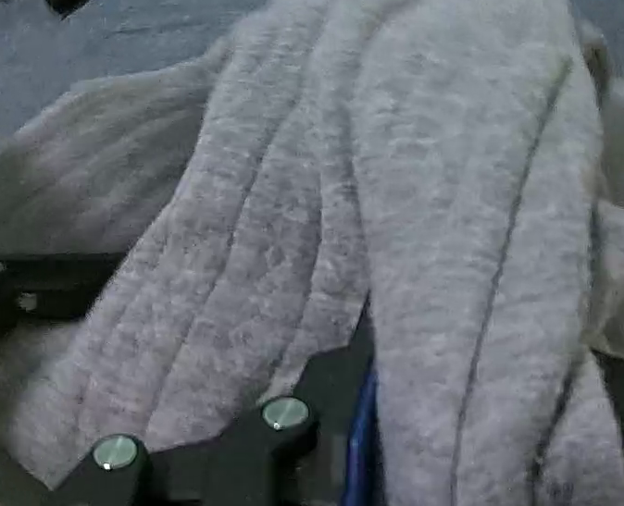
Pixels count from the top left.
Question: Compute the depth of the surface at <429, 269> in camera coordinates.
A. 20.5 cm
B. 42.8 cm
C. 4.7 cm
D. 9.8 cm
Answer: D. 9.8 cm

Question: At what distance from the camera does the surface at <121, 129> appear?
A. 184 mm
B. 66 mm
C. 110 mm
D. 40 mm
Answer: A. 184 mm

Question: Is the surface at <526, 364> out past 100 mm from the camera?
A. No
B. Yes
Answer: A. No

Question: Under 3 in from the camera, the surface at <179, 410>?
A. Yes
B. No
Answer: B. No

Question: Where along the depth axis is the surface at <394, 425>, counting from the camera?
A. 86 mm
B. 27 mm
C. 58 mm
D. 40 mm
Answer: A. 86 mm

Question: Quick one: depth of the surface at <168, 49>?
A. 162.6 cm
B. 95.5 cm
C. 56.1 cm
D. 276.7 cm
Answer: C. 56.1 cm

